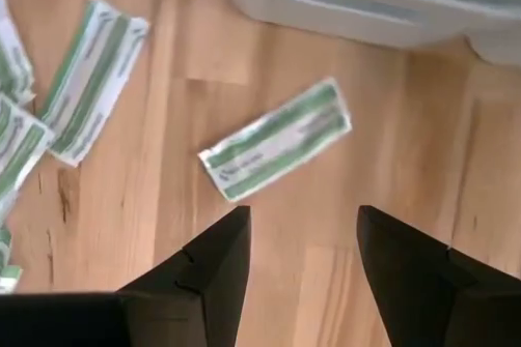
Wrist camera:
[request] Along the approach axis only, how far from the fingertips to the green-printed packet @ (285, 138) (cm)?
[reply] 8.9
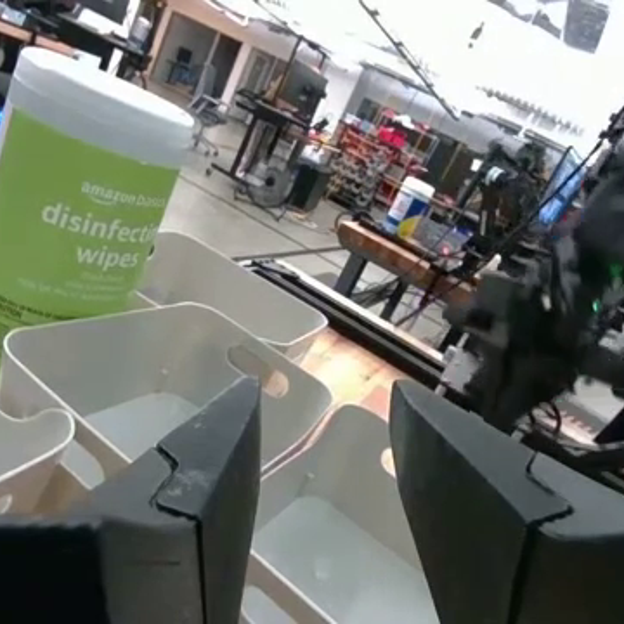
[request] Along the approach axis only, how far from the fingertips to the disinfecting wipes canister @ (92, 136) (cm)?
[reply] 21.4
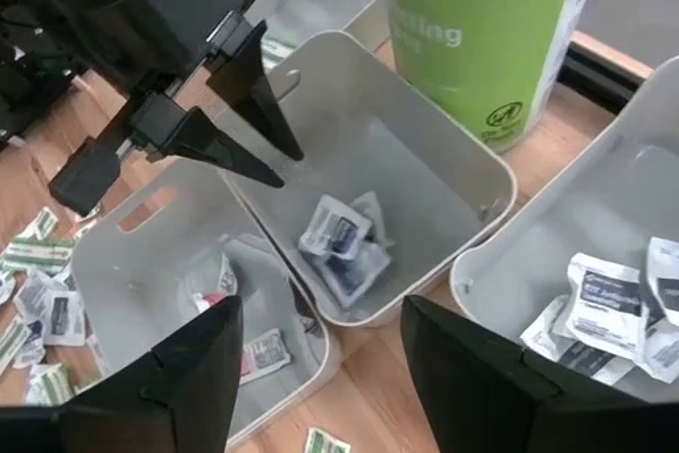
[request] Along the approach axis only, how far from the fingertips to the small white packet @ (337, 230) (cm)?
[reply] 22.0
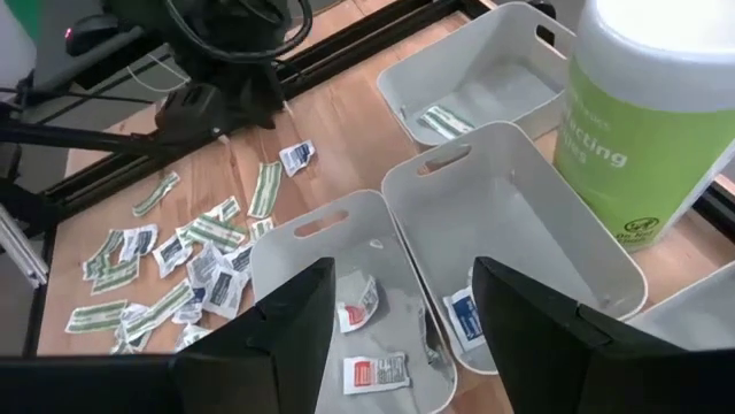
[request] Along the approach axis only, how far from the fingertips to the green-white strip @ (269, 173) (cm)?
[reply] 39.8
